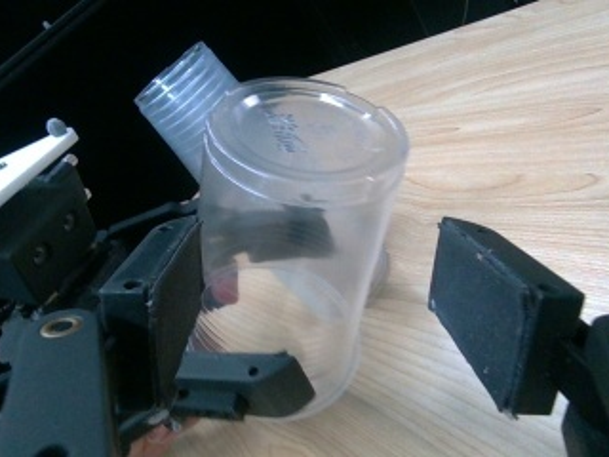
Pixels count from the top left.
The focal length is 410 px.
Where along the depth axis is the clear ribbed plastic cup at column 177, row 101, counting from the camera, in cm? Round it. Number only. 22
